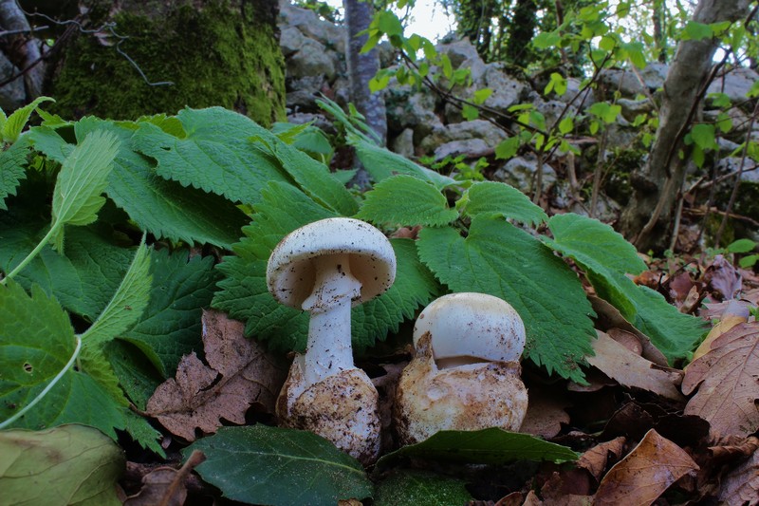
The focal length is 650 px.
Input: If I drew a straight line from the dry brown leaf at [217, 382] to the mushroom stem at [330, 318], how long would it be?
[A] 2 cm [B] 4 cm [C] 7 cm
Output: [C]
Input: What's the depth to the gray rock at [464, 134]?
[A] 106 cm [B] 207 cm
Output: [B]
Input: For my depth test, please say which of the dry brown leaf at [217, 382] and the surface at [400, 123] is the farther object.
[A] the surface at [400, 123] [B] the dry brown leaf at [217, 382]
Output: [A]
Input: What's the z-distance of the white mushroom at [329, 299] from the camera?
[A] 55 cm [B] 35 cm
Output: [B]
